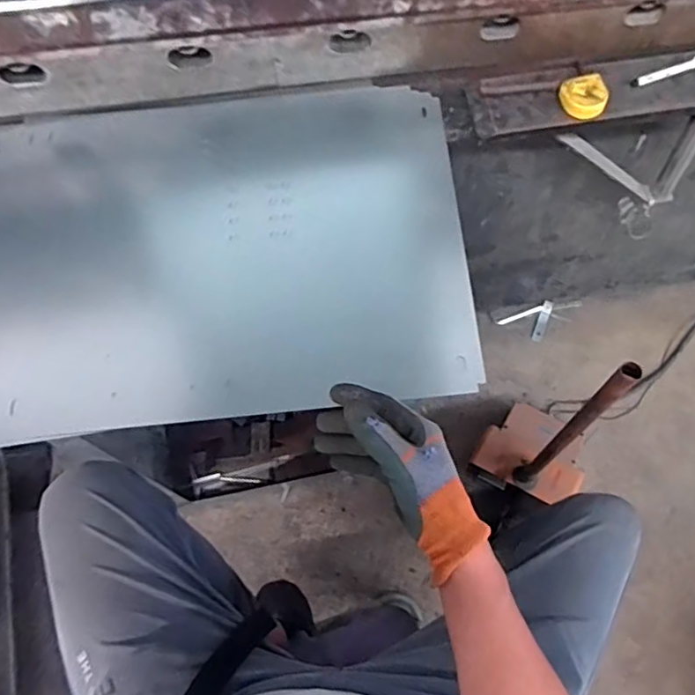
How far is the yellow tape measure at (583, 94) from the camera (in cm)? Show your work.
Edges: (557, 97), (609, 97)
Real span ≈ 7.2 cm
Span in the image = 609 − 557 = 52 px
Focal length ≈ 580 px
Depth = focal length × real span / span in the image = 580 × 7.2 / 52 = 80.3 cm
